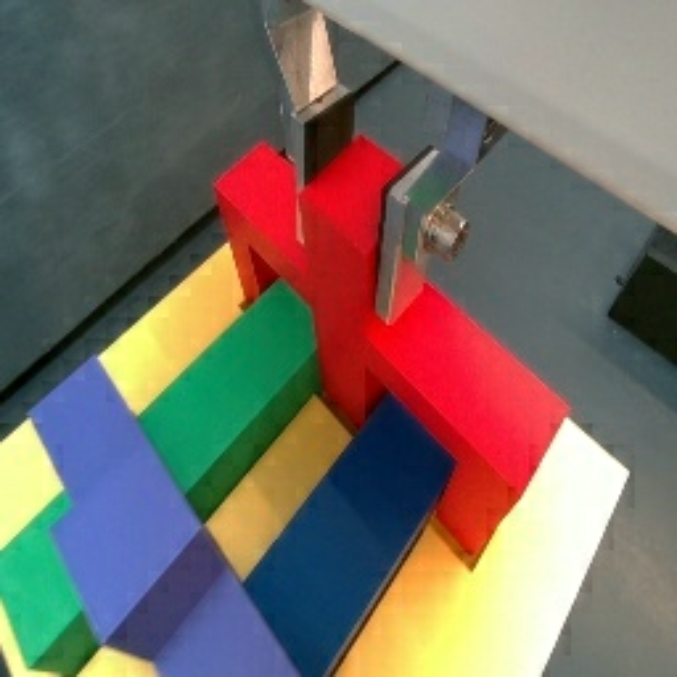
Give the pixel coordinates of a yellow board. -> (569, 569)
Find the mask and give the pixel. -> I don't see the mask anywhere in the frame.
